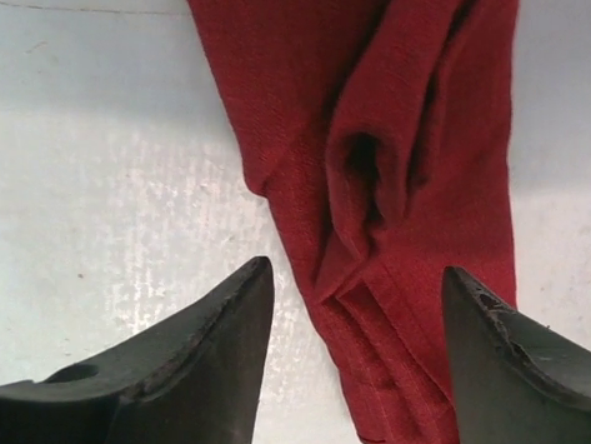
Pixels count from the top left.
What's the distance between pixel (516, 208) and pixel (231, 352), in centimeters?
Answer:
16.7 centimeters.
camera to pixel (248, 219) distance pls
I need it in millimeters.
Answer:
188 millimeters.
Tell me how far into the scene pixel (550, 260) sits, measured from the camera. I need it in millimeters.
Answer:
255 millimeters.
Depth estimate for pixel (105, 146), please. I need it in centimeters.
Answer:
15.9 centimeters.
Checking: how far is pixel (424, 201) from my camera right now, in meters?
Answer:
0.181 meters.
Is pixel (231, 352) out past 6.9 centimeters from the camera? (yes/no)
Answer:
Yes.
